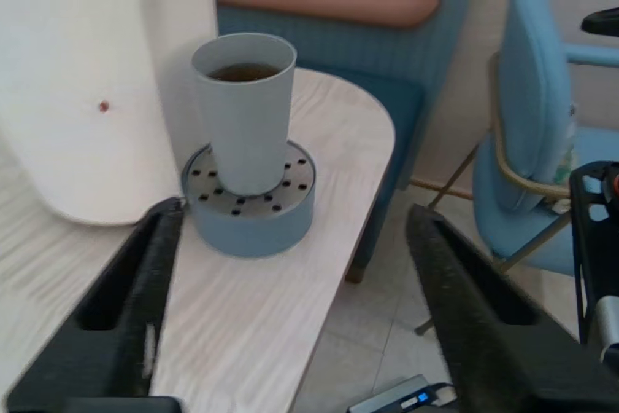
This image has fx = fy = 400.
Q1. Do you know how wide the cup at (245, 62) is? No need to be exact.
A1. 0.07 metres

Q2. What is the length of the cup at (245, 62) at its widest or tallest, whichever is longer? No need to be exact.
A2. 0.13 metres

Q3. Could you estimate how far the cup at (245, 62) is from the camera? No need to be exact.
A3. 0.32 metres

